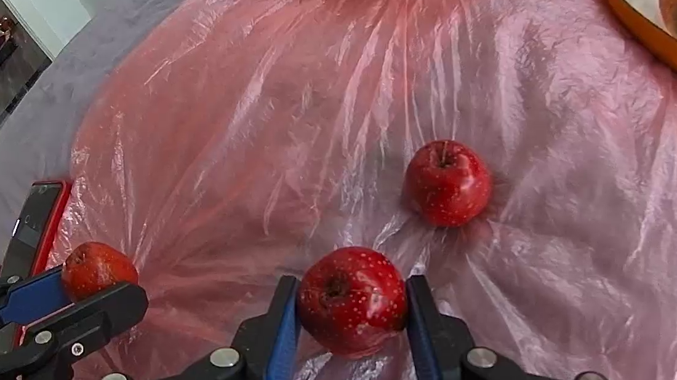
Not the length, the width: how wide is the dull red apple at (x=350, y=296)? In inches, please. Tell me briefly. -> I'd estimate 1.2 inches.
